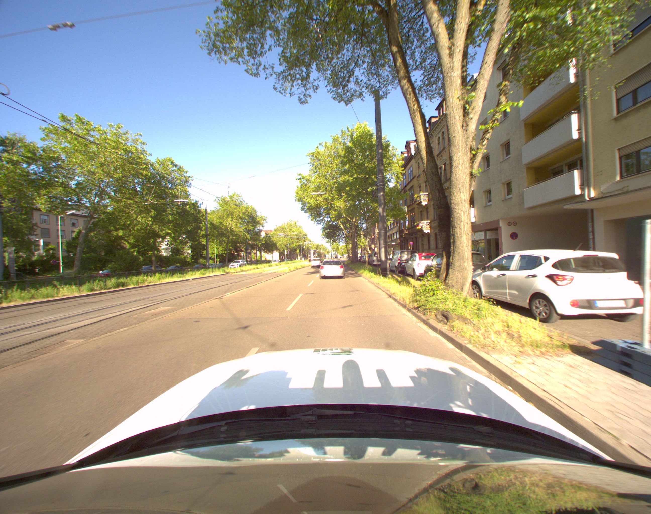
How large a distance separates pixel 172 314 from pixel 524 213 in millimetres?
20828

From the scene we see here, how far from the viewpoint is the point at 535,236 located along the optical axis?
18132 millimetres

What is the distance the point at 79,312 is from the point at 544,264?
13.2m

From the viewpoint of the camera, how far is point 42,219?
63.6 meters

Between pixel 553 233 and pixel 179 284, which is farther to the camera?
pixel 553 233

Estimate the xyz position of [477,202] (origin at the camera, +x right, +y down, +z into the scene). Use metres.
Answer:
(12.87, -4.53, 21.25)

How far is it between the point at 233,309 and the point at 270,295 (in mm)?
2700

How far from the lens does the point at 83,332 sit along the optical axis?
17.5 ft

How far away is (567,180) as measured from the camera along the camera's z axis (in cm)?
1256

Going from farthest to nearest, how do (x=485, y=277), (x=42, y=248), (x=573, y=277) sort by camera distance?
1. (x=42, y=248)
2. (x=485, y=277)
3. (x=573, y=277)

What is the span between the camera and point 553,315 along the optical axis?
483 cm

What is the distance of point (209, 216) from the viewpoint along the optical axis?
51020 millimetres

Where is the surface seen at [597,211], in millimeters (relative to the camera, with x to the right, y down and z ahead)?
(12695, -2069, 11555)

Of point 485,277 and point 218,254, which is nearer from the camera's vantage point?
point 485,277

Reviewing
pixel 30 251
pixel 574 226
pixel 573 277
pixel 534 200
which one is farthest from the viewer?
pixel 30 251

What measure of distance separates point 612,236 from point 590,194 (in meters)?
2.12

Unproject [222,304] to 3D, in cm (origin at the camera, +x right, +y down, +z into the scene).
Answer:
(-380, 169, 863)

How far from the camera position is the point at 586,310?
15.1 feet

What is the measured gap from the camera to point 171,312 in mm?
7295

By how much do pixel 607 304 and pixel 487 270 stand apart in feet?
8.29

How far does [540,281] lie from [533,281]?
164 millimetres

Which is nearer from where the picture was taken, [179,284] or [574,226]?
[179,284]

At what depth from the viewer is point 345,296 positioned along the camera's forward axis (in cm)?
951
